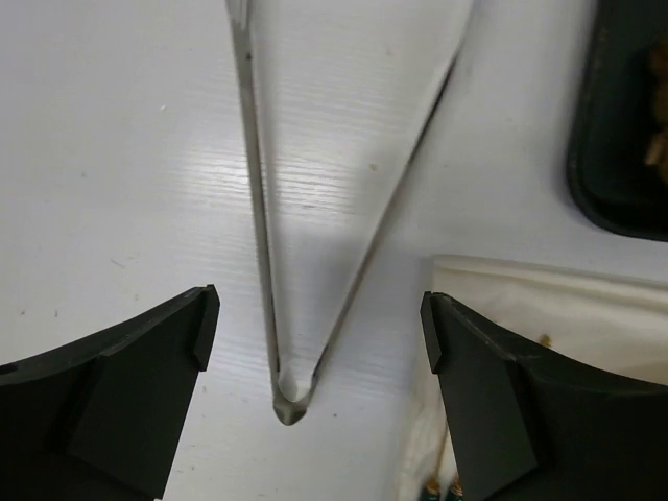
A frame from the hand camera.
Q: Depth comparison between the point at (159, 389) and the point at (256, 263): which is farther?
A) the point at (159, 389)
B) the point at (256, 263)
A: B
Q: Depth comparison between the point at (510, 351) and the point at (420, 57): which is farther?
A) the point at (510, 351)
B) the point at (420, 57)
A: B
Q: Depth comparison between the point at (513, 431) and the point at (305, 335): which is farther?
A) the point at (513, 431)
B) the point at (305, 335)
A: B
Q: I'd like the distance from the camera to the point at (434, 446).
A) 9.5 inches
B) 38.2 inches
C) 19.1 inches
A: A
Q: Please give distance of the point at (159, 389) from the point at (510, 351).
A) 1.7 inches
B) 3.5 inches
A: B
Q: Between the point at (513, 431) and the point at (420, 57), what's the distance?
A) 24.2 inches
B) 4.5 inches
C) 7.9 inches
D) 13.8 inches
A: C
